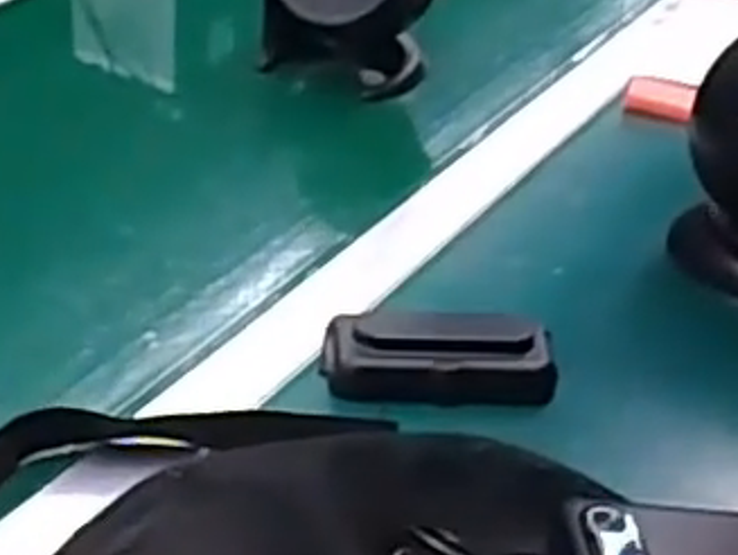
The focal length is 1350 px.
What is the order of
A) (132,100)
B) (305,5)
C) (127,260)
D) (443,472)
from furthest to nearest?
(132,100)
(305,5)
(127,260)
(443,472)

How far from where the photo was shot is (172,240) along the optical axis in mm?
754

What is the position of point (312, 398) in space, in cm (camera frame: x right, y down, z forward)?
(-2.6, 5.6, 62.9)

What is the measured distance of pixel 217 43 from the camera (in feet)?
4.29

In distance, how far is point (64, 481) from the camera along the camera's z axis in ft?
1.84

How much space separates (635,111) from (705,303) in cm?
22.4

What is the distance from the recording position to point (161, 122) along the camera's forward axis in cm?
130.4

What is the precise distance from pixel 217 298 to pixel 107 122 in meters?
0.63

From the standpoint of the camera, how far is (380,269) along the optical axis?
744 mm

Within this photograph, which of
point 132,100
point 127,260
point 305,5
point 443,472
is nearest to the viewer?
point 443,472

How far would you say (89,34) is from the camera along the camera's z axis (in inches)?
48.18

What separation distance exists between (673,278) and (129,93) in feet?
2.24

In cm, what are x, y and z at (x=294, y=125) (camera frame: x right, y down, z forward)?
(-5.2, -10.5, 94.7)

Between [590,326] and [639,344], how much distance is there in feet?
0.09

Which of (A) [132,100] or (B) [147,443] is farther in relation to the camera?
(A) [132,100]

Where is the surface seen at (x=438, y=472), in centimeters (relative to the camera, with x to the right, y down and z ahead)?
(2.8, 7.8, 54.4)

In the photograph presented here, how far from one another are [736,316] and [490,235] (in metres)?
0.14

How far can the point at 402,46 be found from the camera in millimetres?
960

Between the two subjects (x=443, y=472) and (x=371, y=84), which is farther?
(x=371, y=84)

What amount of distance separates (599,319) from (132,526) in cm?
29.3

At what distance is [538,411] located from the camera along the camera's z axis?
2.089ft

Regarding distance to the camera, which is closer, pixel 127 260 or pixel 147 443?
pixel 147 443

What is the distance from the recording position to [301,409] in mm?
625
